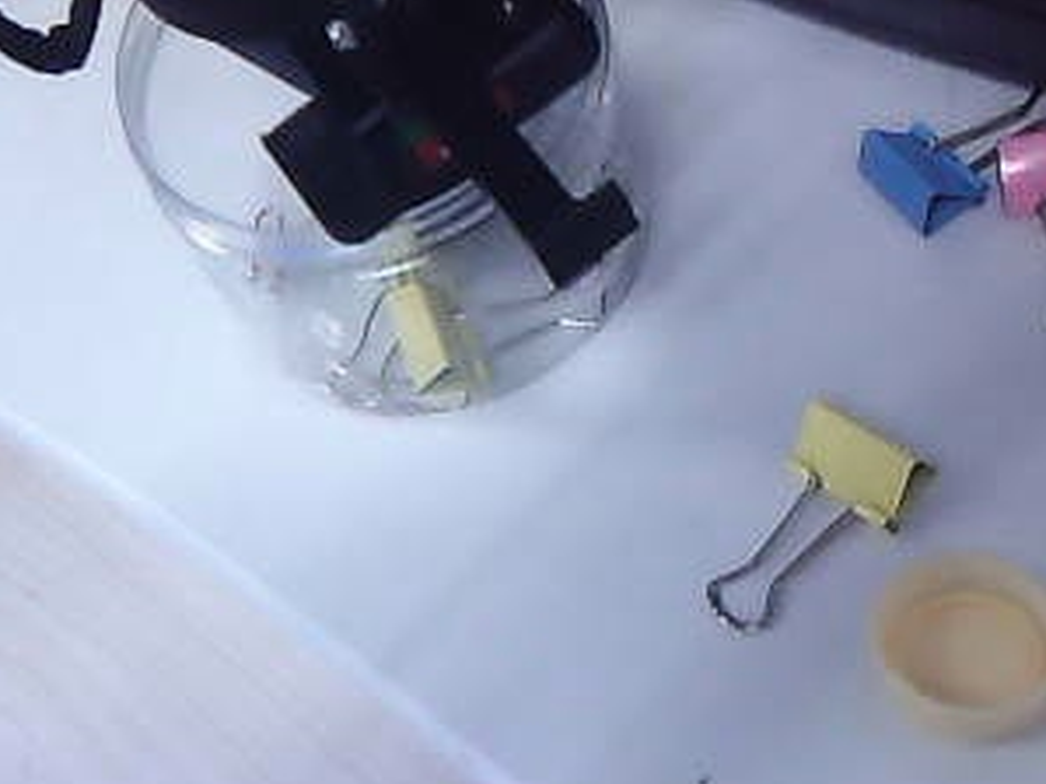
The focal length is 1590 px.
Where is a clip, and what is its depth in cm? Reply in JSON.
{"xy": [855, 467], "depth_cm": 30.9}
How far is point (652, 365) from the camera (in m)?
0.345
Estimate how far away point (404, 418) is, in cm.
35.5
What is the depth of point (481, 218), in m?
0.311
